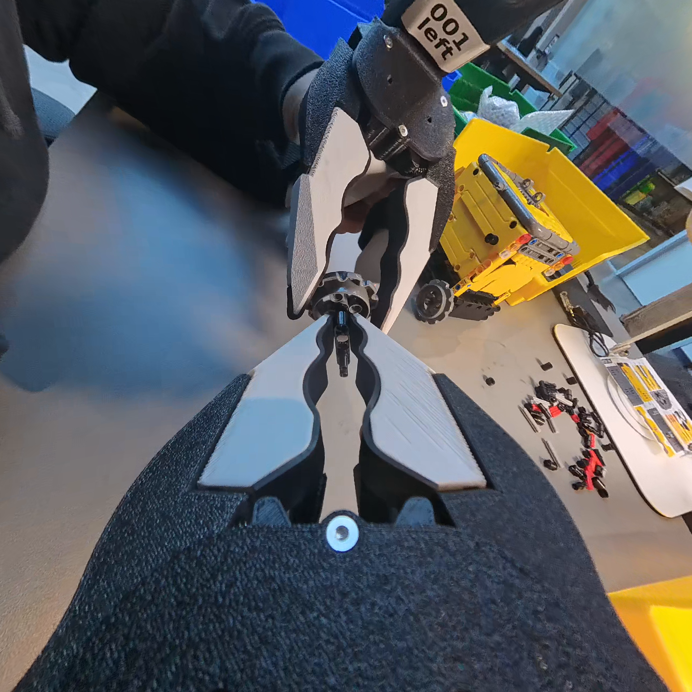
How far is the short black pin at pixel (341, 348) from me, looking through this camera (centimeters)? I'd estimate 14.0 cm.
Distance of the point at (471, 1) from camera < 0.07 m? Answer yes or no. no
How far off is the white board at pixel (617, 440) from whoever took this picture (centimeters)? It's about 31.2 cm away.
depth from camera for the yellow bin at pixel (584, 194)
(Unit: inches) Somewhere near 19.0 in.
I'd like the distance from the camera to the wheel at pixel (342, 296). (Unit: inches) Looks like 5.6 in.
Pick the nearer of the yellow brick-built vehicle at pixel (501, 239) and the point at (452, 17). The point at (452, 17) is nearer.
